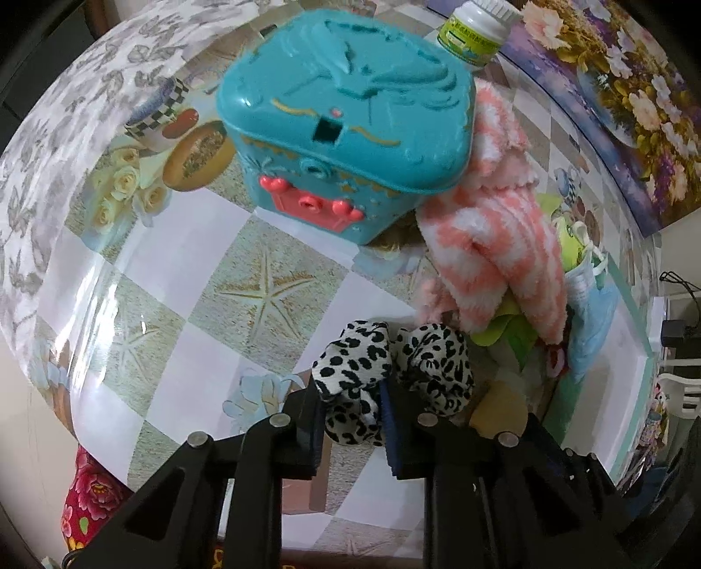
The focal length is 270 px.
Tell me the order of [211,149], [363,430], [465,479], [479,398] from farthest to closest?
[479,398] > [211,149] > [363,430] > [465,479]

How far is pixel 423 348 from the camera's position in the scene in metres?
0.12

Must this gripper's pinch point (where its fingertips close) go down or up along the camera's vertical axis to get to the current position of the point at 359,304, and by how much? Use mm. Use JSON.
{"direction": "up", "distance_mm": 33}

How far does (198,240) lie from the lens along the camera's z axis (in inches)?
4.96

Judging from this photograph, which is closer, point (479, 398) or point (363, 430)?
point (363, 430)

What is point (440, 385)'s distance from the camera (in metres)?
0.12

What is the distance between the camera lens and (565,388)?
0.16m

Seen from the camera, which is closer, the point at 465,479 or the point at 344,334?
the point at 465,479

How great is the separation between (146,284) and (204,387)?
65 mm

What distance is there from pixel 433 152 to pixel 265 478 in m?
0.09

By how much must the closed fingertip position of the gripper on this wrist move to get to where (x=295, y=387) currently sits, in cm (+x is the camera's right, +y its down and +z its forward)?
(-2.8, 1.0, 0.2)

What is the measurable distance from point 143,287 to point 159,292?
0.01m

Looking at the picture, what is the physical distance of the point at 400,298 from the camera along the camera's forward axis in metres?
0.15

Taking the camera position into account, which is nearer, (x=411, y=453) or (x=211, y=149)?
(x=411, y=453)

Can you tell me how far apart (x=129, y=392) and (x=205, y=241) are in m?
0.10

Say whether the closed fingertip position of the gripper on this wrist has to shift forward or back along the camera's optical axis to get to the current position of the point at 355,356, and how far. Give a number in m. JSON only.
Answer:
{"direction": "back", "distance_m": 0.026}

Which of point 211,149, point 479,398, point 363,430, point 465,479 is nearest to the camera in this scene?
point 465,479

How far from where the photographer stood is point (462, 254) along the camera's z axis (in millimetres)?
86

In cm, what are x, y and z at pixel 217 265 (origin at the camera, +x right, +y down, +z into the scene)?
(-6.9, -1.8, 12.8)

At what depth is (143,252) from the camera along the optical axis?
0.12m

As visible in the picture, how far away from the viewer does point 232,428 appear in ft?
0.40

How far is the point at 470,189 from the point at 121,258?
0.18 metres

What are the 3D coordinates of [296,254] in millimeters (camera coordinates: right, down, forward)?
(-28, -24, 138)

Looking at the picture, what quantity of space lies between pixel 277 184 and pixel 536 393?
230 millimetres

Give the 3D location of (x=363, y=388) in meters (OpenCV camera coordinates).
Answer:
(0.005, 0.034, 0.099)

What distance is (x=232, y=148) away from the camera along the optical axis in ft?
0.43

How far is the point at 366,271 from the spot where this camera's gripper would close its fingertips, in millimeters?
54
